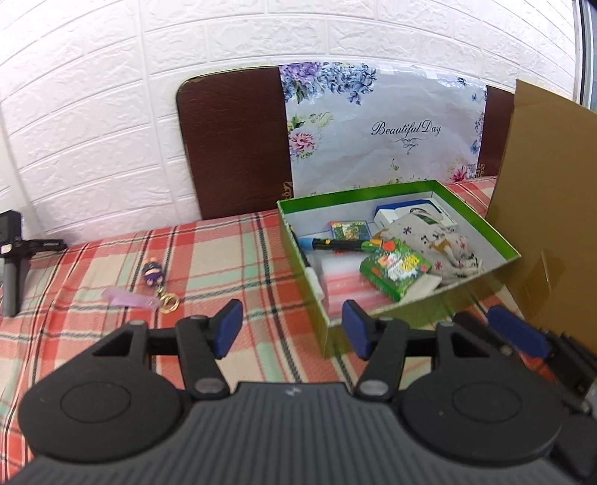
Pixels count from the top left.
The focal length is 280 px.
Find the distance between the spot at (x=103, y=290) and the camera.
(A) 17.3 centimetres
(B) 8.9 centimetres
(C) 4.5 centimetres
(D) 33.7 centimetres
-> (D)
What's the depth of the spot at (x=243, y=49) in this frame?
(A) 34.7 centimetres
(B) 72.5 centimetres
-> (A)
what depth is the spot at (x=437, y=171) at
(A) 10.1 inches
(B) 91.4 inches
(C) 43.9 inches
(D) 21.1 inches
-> (D)
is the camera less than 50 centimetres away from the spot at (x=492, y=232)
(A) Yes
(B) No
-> (A)
